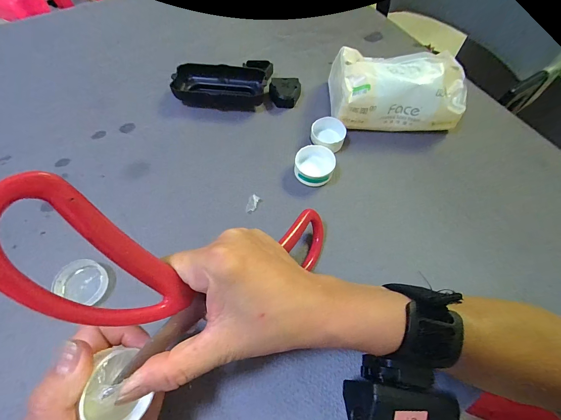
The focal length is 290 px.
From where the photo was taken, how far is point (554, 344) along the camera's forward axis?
6.66 inches

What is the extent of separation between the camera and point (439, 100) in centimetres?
30.3

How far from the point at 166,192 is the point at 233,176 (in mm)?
70

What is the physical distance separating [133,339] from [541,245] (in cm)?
41.2

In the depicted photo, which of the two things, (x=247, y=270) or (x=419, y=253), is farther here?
(x=419, y=253)

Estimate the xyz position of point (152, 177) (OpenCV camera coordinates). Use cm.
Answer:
(-13.6, -3.4, 30.4)

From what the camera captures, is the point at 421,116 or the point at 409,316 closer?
the point at 409,316

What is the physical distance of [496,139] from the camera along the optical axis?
350mm

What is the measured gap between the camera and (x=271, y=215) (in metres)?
0.291

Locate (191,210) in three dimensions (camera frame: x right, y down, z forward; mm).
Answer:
(-89, 0, 287)

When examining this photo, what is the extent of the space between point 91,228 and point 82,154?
0.808ft

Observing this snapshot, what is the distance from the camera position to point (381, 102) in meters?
0.306

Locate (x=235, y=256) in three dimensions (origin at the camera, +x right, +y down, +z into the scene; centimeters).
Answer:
(-2.5, 2.6, 15.8)

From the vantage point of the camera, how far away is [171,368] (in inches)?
5.61

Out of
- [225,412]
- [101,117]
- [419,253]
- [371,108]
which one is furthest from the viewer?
[101,117]

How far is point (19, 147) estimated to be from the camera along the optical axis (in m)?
0.329

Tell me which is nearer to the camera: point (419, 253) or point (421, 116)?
point (419, 253)

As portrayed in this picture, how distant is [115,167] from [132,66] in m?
0.175

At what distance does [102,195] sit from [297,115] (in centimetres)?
23.6

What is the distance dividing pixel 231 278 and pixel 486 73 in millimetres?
690

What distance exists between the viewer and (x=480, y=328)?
17.5 centimetres

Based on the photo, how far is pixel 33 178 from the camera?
0.114 m

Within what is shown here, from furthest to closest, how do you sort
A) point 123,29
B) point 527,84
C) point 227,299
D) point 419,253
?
point 527,84 → point 123,29 → point 419,253 → point 227,299
